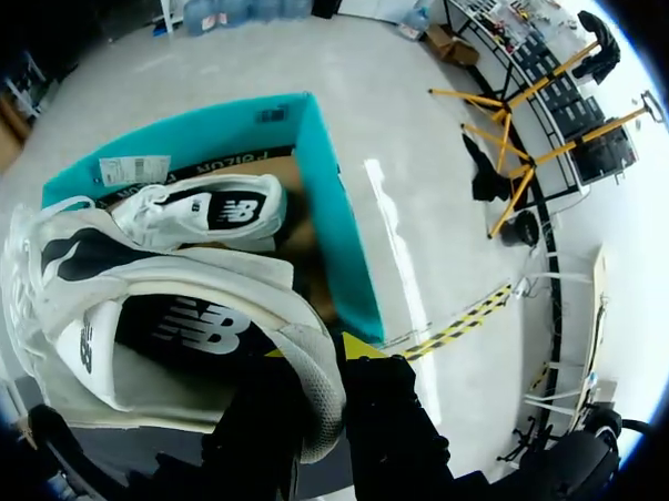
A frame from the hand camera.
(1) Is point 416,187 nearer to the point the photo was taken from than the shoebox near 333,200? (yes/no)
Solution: no
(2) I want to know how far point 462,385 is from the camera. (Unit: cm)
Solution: 128.4 centimeters
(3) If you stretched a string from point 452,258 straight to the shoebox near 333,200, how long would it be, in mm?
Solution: 1348 millimeters
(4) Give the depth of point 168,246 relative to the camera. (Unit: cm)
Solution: 23.4 centimeters
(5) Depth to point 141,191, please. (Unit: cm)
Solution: 21.6 centimeters
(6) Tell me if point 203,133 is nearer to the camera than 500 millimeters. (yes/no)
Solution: yes
